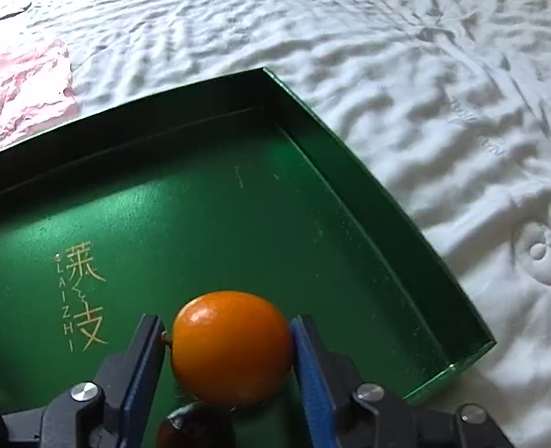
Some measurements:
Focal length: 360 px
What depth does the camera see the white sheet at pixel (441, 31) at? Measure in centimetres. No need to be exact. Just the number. 39
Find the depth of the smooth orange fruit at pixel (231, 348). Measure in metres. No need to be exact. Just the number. 0.10
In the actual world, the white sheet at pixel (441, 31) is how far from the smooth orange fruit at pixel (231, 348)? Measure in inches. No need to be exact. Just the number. 19
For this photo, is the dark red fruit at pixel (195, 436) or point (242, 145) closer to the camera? dark red fruit at pixel (195, 436)
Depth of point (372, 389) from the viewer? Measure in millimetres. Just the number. 81
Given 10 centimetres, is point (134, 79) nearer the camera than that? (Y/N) N
